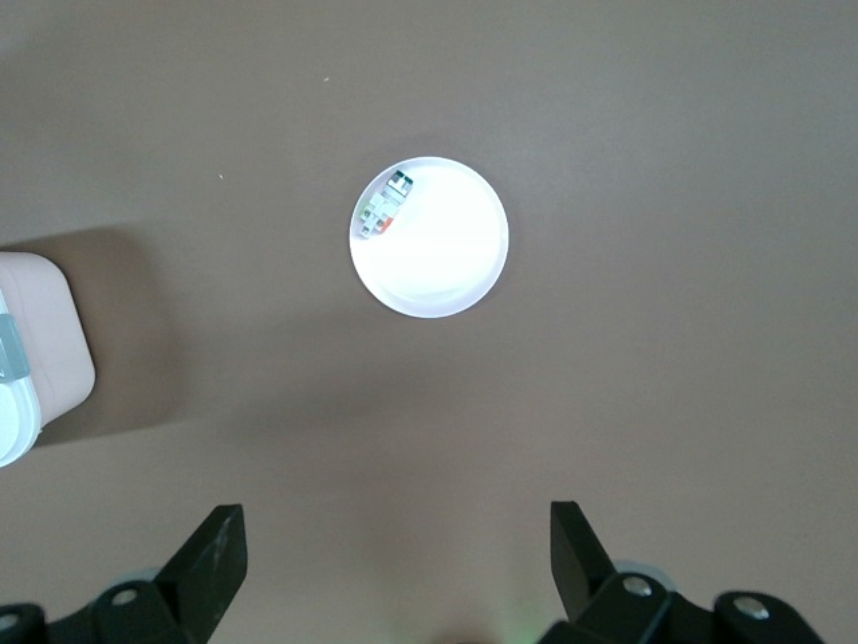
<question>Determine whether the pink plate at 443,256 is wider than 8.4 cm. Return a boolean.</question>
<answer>True</answer>
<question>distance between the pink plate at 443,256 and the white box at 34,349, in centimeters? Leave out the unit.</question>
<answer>45.1</answer>
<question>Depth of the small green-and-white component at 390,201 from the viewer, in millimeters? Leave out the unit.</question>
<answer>581</answer>
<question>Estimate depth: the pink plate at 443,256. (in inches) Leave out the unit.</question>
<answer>24.4</answer>
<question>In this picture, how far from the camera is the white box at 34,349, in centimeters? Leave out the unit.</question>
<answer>53.9</answer>
